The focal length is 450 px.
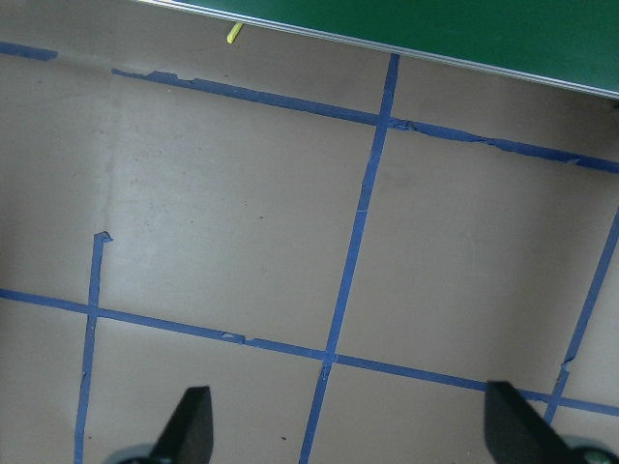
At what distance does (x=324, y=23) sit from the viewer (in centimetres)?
32.4

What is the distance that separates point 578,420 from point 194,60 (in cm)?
53.7

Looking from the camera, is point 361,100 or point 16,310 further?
point 16,310

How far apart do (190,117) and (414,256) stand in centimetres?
25.3

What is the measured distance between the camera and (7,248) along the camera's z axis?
1.481 ft

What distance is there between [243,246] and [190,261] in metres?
0.06

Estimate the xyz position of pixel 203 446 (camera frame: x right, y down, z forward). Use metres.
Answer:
(-0.033, 0.065, 0.135)

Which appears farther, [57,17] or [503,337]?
[503,337]

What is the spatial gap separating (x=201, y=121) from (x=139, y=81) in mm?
66

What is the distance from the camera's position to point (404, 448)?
490mm

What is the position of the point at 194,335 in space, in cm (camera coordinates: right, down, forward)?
(-12.4, 10.9, 46.7)

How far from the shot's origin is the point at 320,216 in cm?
43.6

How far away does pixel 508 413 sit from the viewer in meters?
0.13

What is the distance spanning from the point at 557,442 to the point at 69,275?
465 mm

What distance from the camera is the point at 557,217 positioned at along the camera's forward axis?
1.412 ft

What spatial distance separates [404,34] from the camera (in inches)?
12.75

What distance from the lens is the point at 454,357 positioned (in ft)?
1.53

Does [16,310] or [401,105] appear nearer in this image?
[401,105]

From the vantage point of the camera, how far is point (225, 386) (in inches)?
18.86

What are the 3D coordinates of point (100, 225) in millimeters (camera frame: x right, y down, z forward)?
(-212, -6, 443)

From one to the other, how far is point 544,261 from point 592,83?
180mm
